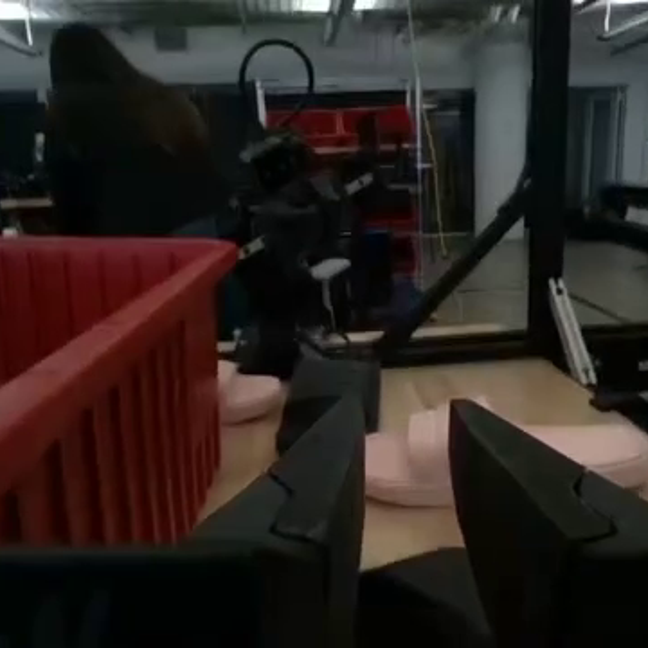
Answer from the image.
the pale pink slide seen at (409, 465) lateral side: Right.
